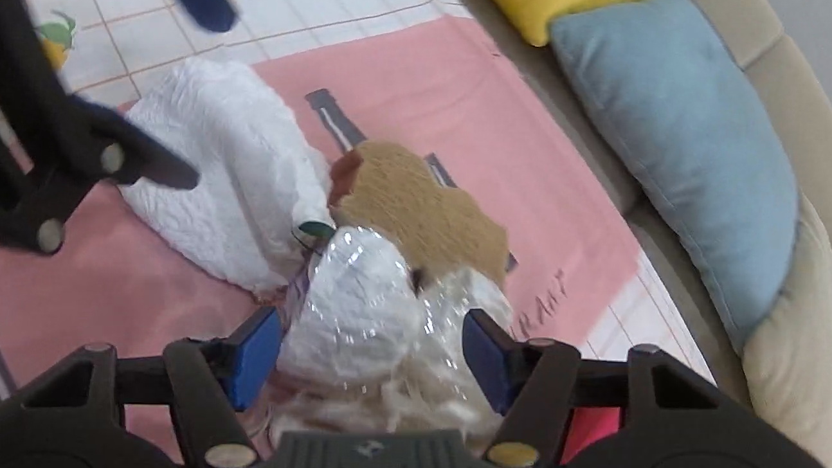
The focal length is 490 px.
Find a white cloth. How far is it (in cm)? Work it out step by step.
Location: (226, 182)
Endpoints: (166, 241), (291, 111)
Apparent span = √((291 − 166)² + (241 − 111)²) = 180 px
True span ≈ 9.2 cm
Distance from the camera = focal length × true span / apparent span = 490 × 9.2 / 180 = 25.0 cm
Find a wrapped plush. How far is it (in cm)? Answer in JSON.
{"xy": [362, 316], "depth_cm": 18.4}
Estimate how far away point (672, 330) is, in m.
0.381
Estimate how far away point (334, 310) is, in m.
0.182
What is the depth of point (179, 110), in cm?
22.7
